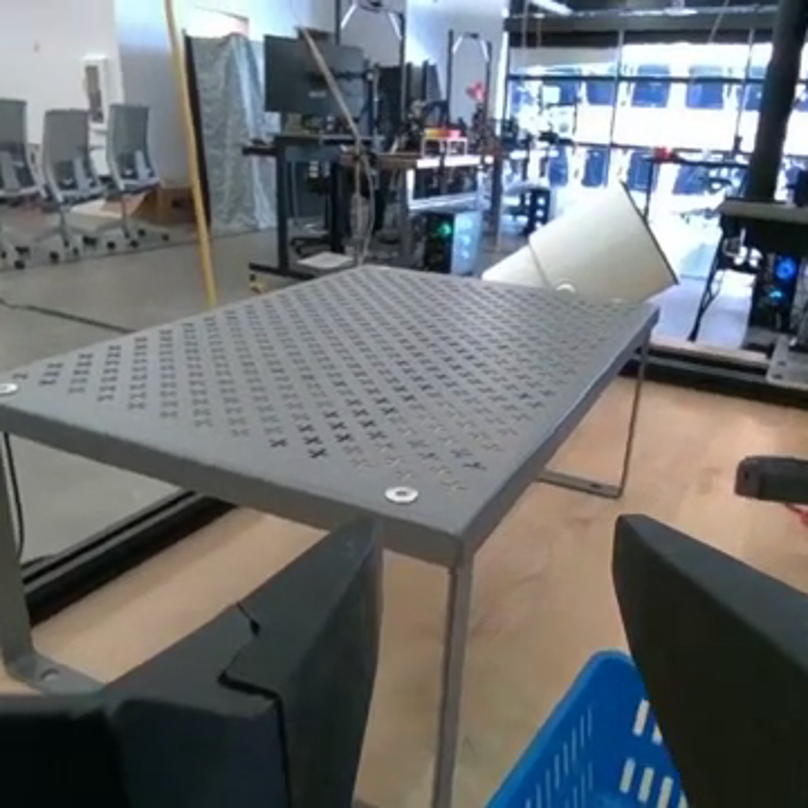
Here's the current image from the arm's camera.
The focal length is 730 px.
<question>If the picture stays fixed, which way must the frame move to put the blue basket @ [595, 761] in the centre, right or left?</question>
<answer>right</answer>
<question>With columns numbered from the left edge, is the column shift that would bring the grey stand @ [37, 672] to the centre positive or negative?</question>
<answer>positive</answer>
